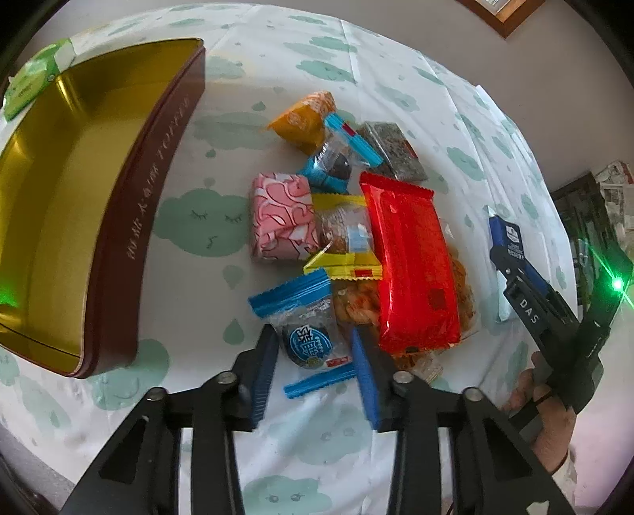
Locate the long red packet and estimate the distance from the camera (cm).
column 412, row 262, 13.0 centimetres
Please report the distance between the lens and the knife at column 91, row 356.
I don't see any knife in this image.
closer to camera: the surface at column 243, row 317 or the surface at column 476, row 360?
The surface at column 243, row 317.
